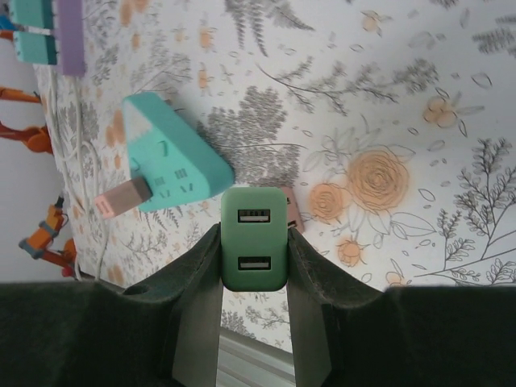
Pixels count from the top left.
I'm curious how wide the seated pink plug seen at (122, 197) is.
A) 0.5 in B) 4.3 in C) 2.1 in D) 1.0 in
D
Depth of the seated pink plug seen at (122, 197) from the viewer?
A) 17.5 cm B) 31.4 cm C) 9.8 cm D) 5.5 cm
B
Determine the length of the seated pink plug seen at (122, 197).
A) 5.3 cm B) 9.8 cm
A
